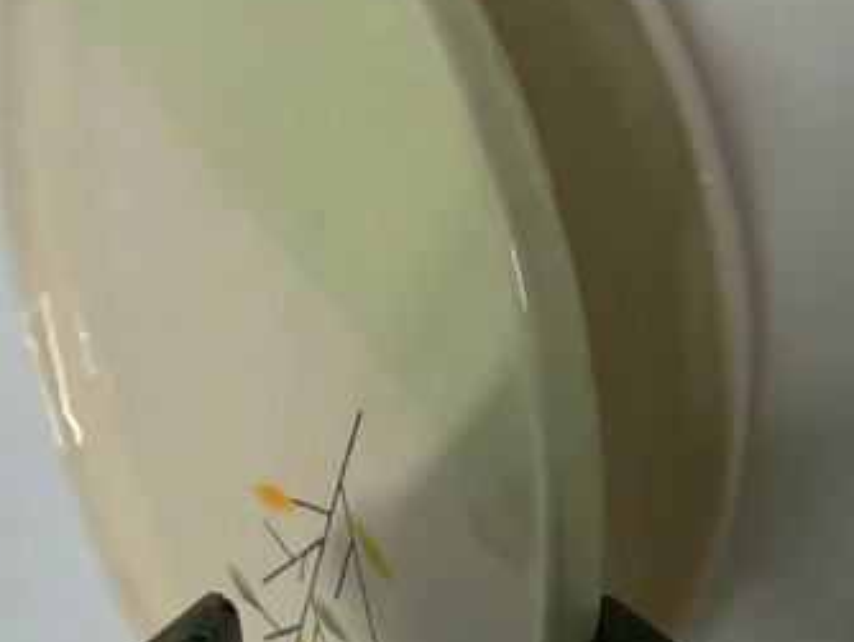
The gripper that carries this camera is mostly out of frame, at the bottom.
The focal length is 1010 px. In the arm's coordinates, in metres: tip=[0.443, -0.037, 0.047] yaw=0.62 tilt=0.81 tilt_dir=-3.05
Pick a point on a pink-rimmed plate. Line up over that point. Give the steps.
Pink-rimmed plate: at (686, 328)
Where the gripper would land: (604, 490)
Gap right in the picture: about 0.012 m
Gap up in the picture: about 0.033 m
Picture right, in the arm's axes = (cos(yaw), sin(yaw)) = (cos(0.62), sin(0.62)) = (0.814, 0.581)
Picture up, in the arm's axes = (-sin(yaw), cos(yaw)) = (-0.581, 0.814)
Move = gap right * picture right + gap up * picture up = 0.012 * (0.814, 0.581) + 0.033 * (-0.581, 0.814) = (-0.009, 0.034) m
Goal = tip + move = (0.443, -0.037) + (-0.009, 0.034) = (0.434, -0.003) m
Distance to move = sqrt((-0.009)^2 + 0.034^2) = 0.035 m
Lined up before moving (within 0.02 m)? 0.035 >= 0.02, so no
